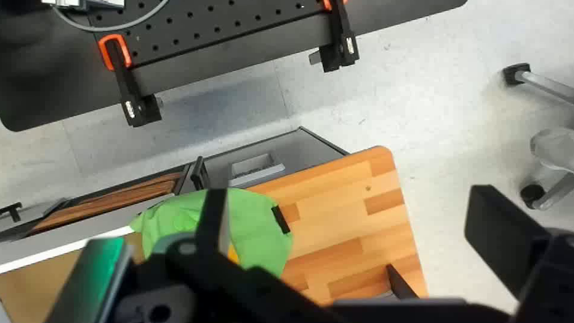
As far as I can tell, pixel column 495, row 37 is 4.2 feet from the camera.
Checking pixel column 98, row 0 against pixel column 490, row 132, the farther from the camera turns out to be pixel column 490, row 132.
When pixel column 325, row 51 and pixel column 458, row 264 are compared by distance to the camera, the closer is pixel column 325, row 51.
Seen from the camera, pixel column 453, row 274 lies at a depth of 4.7 feet.
The distance of pixel column 453, row 274 from pixel column 458, row 264 is about 0.1 feet.
The range from the camera to pixel column 404, row 169 is 4.4 feet.
